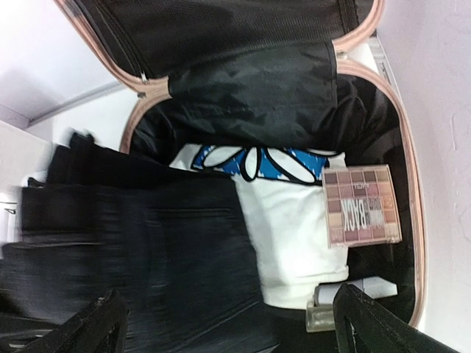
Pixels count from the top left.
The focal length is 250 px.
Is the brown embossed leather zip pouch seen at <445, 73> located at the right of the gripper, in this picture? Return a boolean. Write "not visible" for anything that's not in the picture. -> not visible
How far am I from the white shirt seen at <287, 235>, measured at the fingertips? Answer in a sentence. Write "not visible" for anything that's not in the picture. -> The distance separating the white shirt seen at <287, 235> from the fingertips is 0.255 m.
Locate an eyeshadow palette and estimate the distance from the camera (m). Write "not visible" for anything that's not in the picture. -> <360, 204>, 0.295 m
